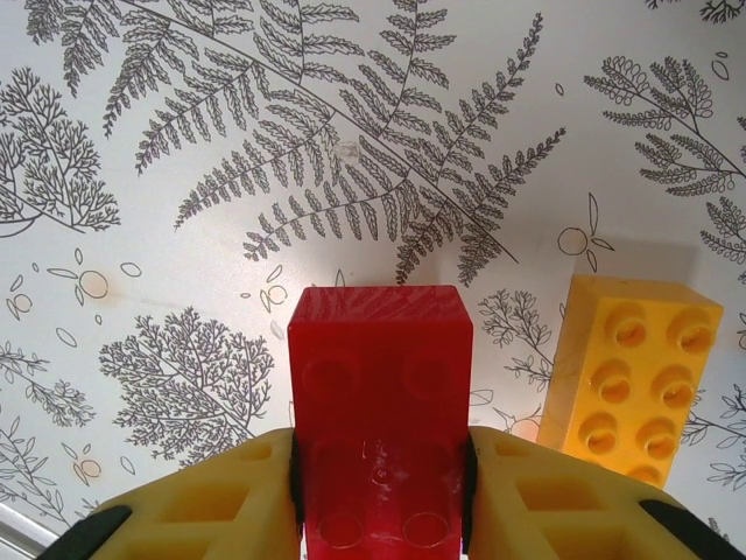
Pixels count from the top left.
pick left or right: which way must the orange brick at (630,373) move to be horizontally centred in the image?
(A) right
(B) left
B
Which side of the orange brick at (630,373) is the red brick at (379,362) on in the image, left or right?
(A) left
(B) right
A
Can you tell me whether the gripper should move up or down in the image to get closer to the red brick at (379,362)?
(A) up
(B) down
A
